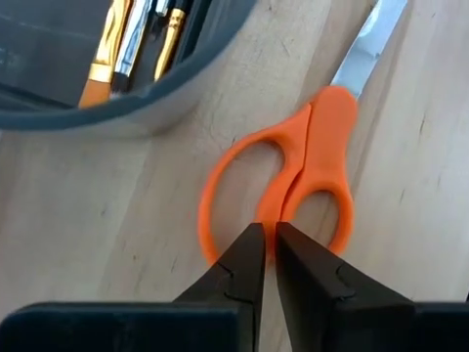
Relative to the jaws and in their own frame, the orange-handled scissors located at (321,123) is 19 millimeters to the right, 35 millimeters up and 17 millimeters forward.
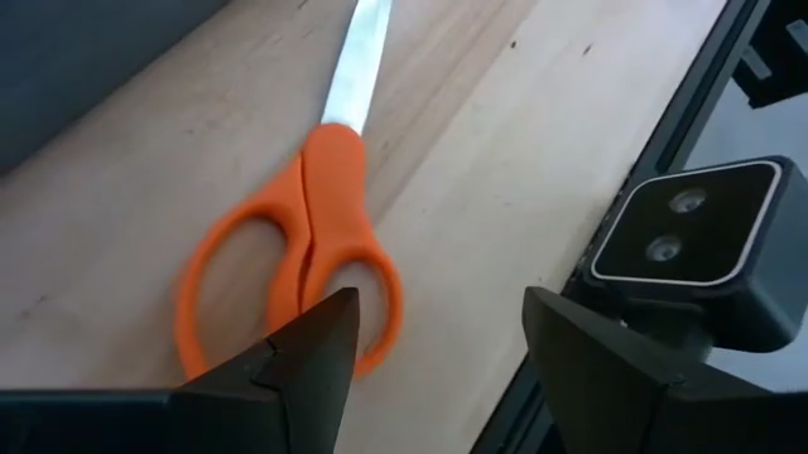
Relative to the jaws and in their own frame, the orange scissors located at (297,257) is 39 millimeters to the left, 12 millimeters up and 1 millimeter forward.
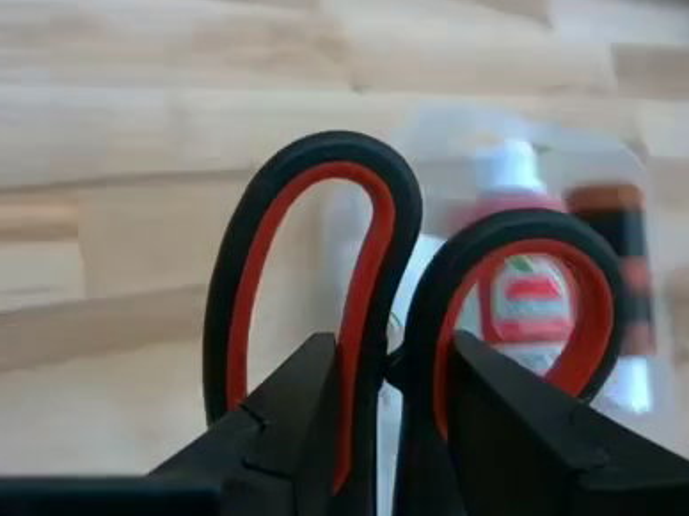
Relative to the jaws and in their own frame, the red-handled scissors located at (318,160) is 14 millimeters to the left, 37 millimeters up and 2 millimeters forward.
